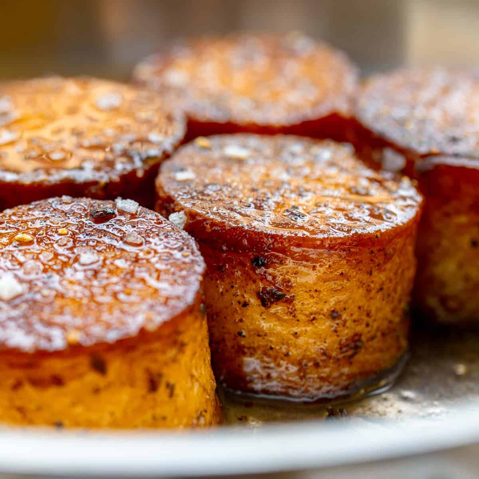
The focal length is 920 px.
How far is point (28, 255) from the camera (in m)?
0.139
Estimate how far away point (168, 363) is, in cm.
13.1
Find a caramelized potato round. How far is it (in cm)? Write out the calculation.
Position in the image: (296, 261)
Opposite edges: (227, 136), (365, 383)
Size in the image = √((365 − 227)² + (383 − 136)²) = 283 px
Actual size ≈ 4.8 cm
Depth = focal length × actual size ÷ size in the image = 920 × 4.8 ÷ 283 = 15.6 cm
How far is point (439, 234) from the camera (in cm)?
17.6
